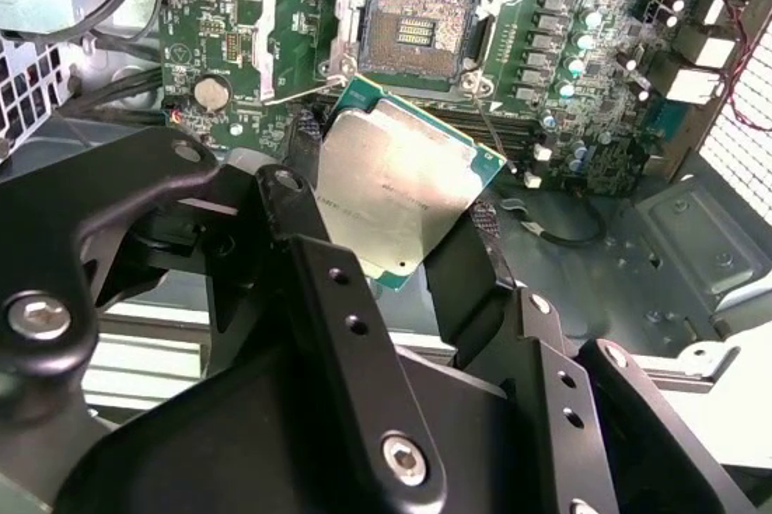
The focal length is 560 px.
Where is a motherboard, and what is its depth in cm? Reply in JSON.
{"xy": [549, 17], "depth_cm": 29.6}
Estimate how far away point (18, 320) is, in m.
0.063
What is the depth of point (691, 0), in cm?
29.2
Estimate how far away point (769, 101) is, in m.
0.260
